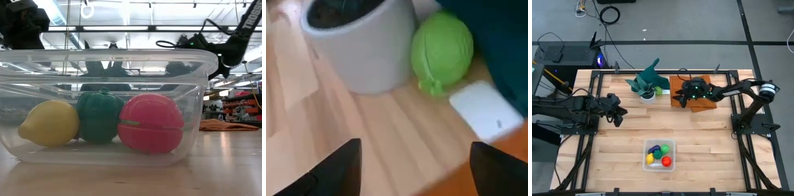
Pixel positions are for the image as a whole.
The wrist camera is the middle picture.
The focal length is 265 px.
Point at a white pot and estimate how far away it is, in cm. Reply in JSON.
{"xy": [359, 31], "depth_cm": 19.9}
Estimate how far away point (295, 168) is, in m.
0.236
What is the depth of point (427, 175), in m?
0.190
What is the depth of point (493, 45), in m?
0.199
